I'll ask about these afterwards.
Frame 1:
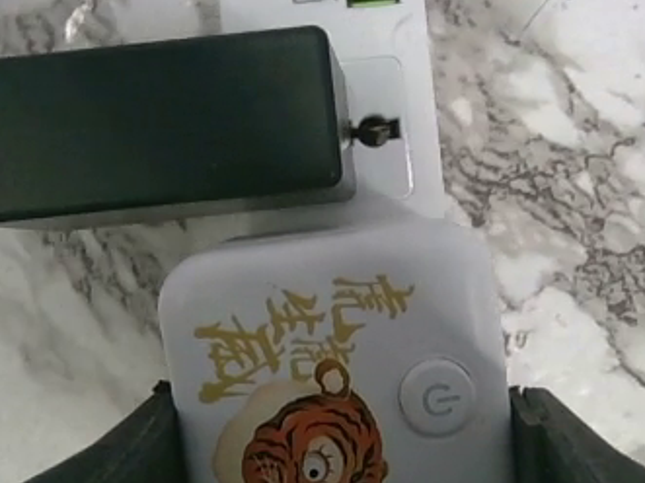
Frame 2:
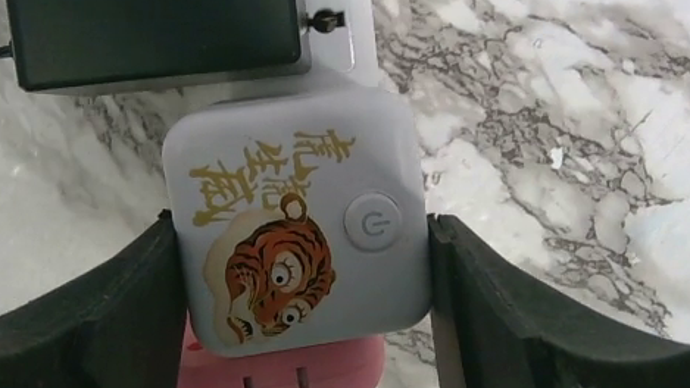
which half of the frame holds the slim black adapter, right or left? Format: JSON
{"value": "left"}
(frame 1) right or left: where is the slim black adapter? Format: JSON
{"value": "left"}
